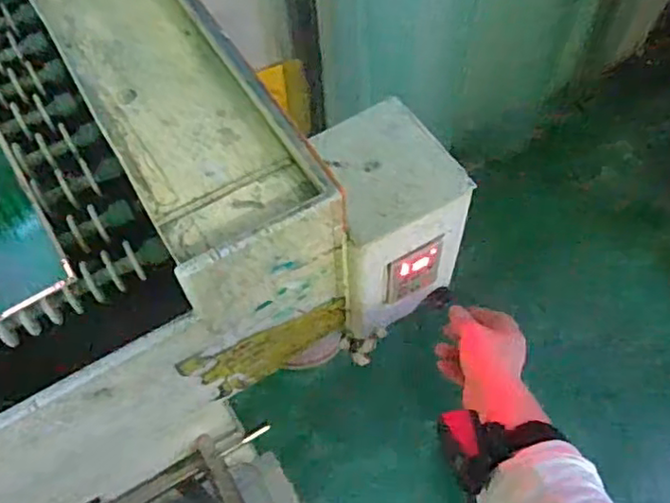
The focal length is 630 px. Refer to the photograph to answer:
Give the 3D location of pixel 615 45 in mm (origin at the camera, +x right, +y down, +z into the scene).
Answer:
(773, -567, 1734)

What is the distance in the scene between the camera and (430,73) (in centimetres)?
131.5

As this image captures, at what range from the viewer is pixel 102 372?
50.9 centimetres

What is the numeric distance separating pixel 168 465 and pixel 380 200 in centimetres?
42.5

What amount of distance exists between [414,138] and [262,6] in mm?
557

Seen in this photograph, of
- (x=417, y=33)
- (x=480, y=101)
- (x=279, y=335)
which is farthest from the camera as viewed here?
(x=480, y=101)

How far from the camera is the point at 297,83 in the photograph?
113.7 centimetres

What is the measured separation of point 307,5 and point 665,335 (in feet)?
3.58

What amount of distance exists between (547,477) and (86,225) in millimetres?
436

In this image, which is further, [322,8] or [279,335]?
[322,8]

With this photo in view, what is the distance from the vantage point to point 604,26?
5.493 ft

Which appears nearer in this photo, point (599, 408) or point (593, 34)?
point (599, 408)

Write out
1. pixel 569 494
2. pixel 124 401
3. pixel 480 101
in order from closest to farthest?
pixel 569 494, pixel 124 401, pixel 480 101

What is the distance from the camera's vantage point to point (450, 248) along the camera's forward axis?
0.64 m

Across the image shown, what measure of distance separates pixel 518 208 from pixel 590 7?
0.54m

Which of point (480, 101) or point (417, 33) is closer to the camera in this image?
point (417, 33)

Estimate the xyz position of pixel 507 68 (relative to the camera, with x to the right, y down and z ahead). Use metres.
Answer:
(0.422, -0.448, 1.539)

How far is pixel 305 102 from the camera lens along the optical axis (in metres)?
1.16

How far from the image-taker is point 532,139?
1659 millimetres

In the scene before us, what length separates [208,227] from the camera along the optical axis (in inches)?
19.22

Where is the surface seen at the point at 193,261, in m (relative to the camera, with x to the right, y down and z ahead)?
(-0.105, 0.007, 0.465)

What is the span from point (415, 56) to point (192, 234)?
2.924ft

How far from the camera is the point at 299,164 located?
0.51 m
